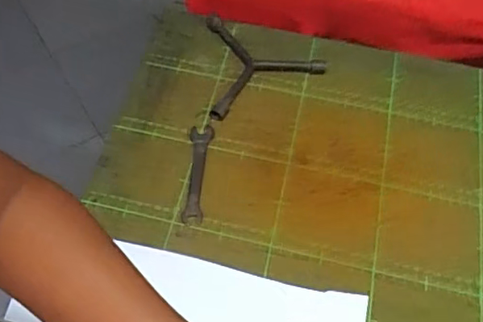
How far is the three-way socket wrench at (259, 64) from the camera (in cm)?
69.3
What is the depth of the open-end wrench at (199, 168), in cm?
60.8
